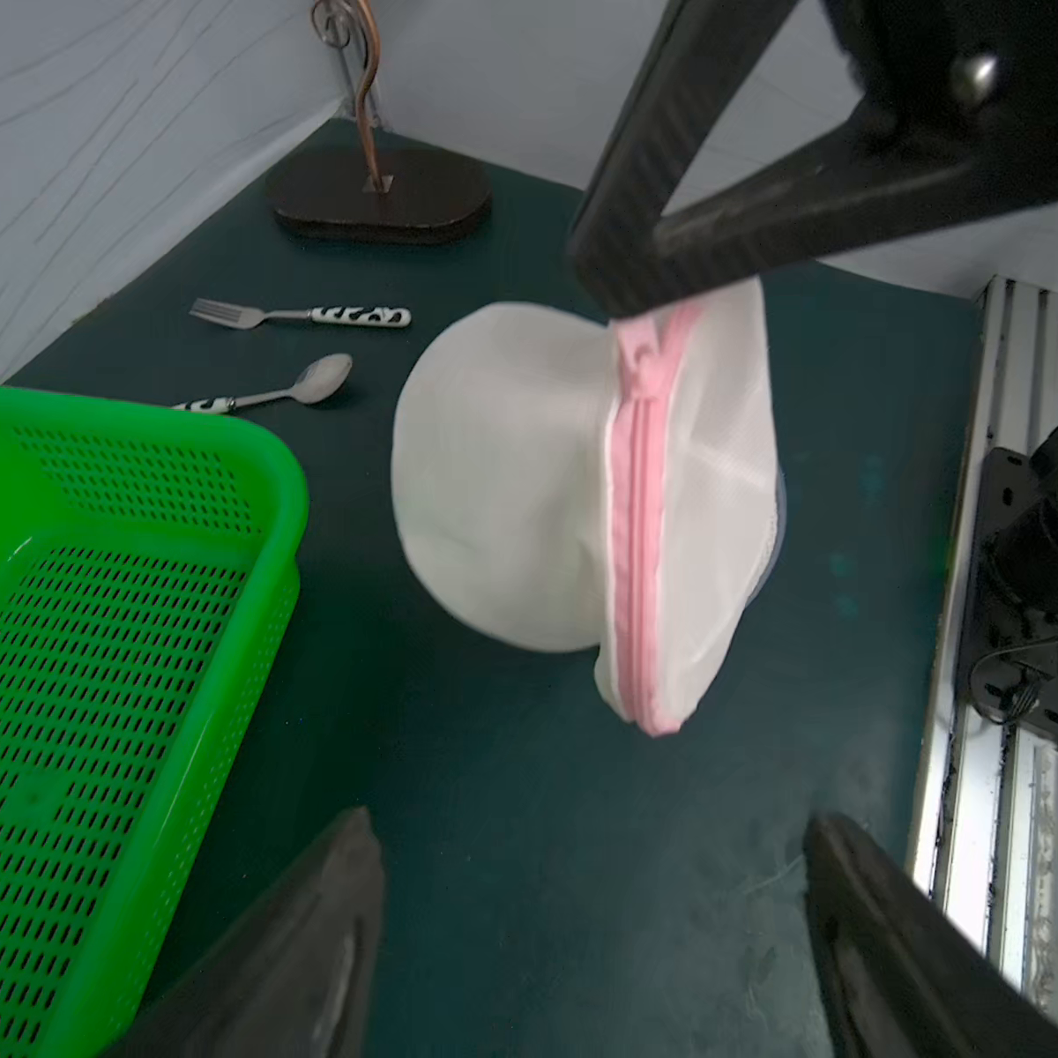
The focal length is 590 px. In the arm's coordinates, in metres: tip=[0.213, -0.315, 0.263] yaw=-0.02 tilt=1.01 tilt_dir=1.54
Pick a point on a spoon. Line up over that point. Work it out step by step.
Spoon: pixel (318, 383)
Going straight down, the gripper lands at: (587, 880)
Offset right in the image: about -0.210 m
Offset up in the image: about 0.313 m
Image right, in the arm's axes = (cos(yaw), sin(yaw)) = (cos(-0.02), sin(-0.02)) = (1.000, -0.020)
Image up, in the arm's axes = (-sin(yaw), cos(yaw)) = (0.020, 1.000)
Move = offset right * image right + offset up * image up = -0.210 * (1.000, -0.020) + 0.313 * (0.020, 1.000) = (-0.204, 0.317) m
Target = tip + move = (0.213, -0.315) + (-0.204, 0.317) = (0.009, 0.002) m
Distance to move = sqrt((-0.204)^2 + 0.317^2) = 0.377 m
Lined up before moving (within 0.02 m)? 0.377 >= 0.02, so no
